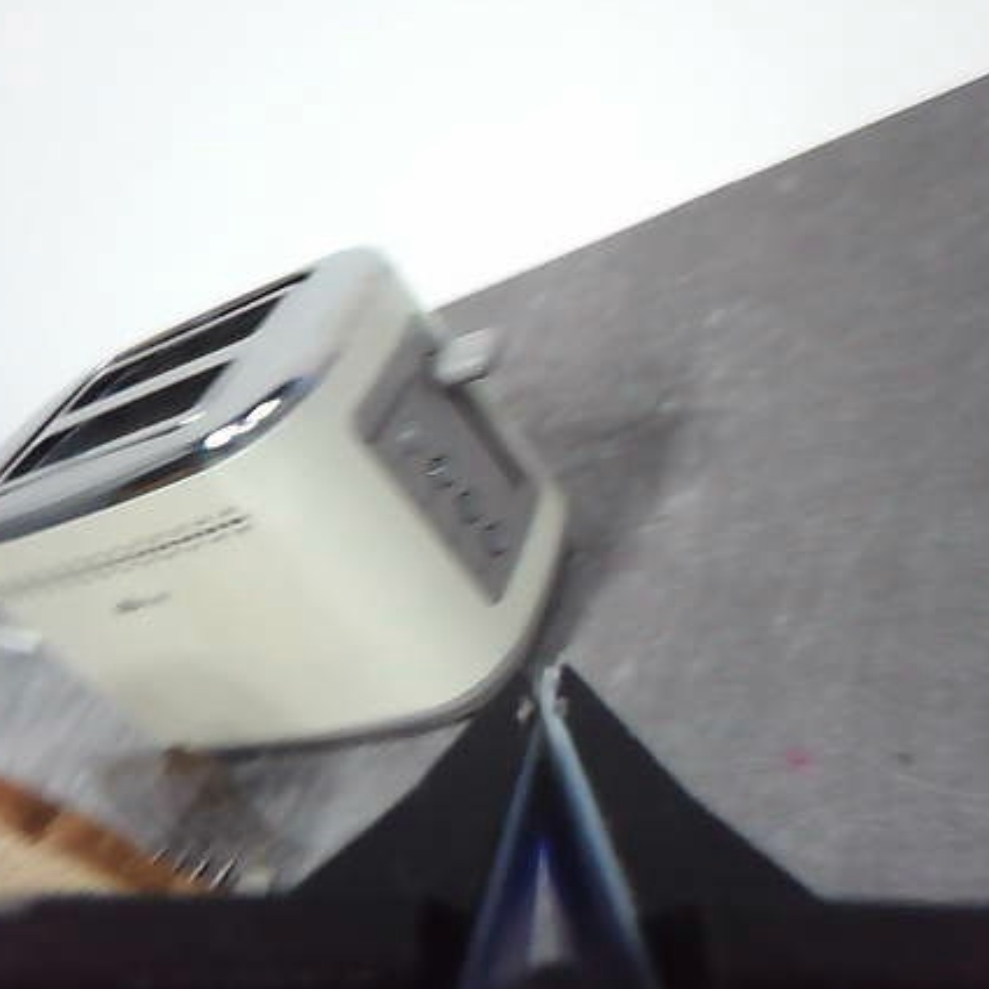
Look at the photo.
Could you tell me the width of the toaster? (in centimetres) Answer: 23.9 cm
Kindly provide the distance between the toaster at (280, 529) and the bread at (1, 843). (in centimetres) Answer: 15.1 cm
